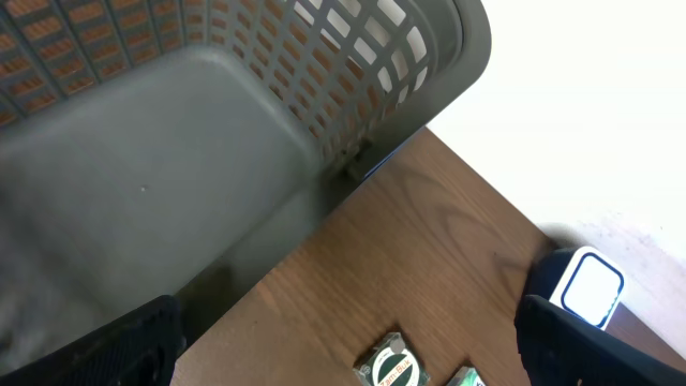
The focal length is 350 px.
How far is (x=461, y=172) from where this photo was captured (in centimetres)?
54.5

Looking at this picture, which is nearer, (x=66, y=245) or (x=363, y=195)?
(x=66, y=245)

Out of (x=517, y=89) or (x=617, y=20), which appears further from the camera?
(x=517, y=89)

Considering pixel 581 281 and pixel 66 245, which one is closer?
pixel 66 245

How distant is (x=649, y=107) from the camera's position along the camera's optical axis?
0.355 m

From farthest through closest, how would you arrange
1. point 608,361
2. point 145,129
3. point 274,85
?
point 274,85 > point 145,129 > point 608,361

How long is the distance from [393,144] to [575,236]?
1.642 ft

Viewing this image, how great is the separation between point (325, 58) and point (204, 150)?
16.5 centimetres

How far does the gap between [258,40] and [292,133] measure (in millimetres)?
108

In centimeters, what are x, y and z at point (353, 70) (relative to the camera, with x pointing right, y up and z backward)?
(0.7, 11.4, -32.0)

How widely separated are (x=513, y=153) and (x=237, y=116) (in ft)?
1.244

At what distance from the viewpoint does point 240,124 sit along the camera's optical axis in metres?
0.403

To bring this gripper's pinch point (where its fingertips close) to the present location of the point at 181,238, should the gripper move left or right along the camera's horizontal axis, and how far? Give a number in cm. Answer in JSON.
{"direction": "left", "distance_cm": 16.4}

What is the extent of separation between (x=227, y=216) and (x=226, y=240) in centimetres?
2.6

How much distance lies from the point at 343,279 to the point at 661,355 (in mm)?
547

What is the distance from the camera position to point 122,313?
0.312 m

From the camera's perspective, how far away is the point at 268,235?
0.436 ft

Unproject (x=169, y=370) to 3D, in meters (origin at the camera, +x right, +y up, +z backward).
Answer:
(-0.048, -0.048, -0.094)

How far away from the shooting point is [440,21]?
0.752 feet

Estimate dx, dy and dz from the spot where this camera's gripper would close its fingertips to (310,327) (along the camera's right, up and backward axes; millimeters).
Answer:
(-39, -118, -299)

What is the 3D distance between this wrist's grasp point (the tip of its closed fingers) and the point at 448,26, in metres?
0.201

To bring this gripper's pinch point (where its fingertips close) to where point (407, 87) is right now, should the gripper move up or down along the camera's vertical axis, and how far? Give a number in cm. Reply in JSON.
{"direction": "up", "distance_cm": 11.7}

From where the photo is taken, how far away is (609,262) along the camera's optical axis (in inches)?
18.03

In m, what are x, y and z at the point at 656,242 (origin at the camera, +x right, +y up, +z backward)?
(0.411, -0.065, -0.456)

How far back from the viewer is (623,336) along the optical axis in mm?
541

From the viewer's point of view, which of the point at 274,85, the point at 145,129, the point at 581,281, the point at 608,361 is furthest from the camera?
the point at 581,281

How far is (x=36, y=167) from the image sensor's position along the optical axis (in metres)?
0.314
